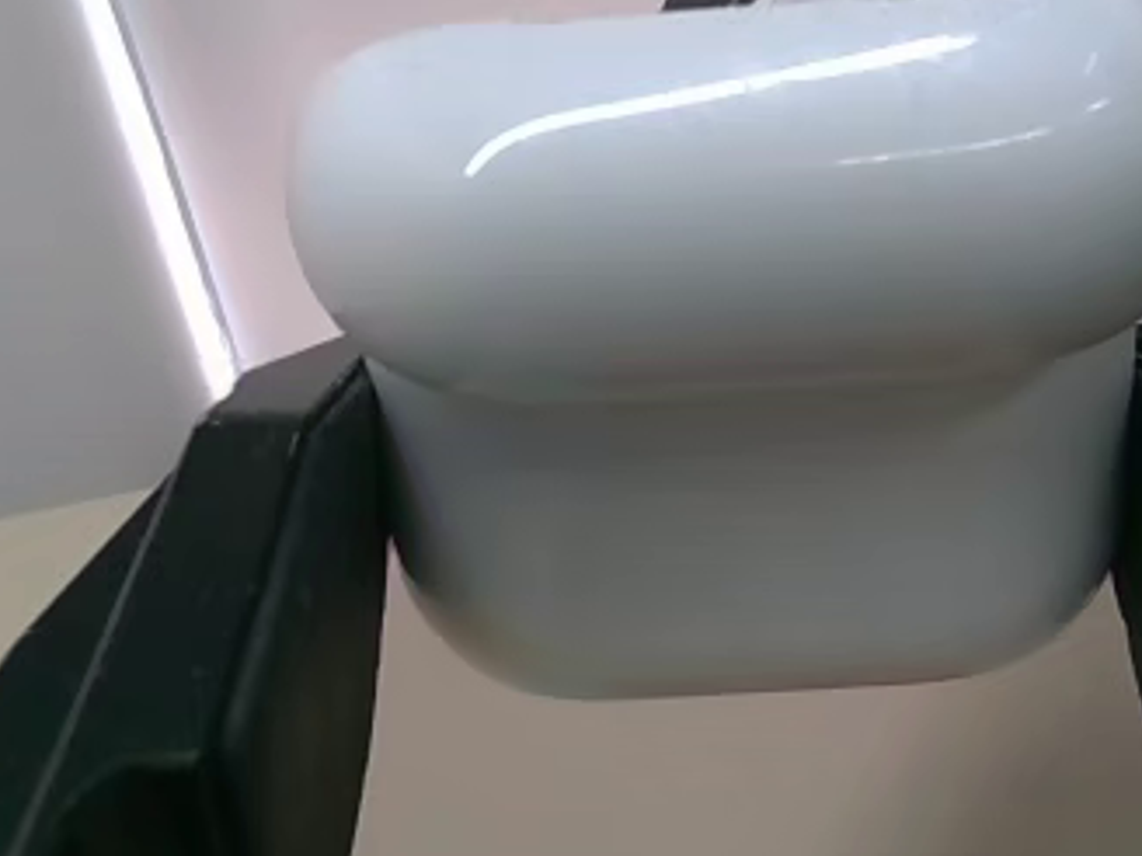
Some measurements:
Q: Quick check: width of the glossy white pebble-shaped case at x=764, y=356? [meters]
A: around 0.047 m
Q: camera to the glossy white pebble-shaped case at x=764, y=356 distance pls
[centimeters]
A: around 7.7 cm
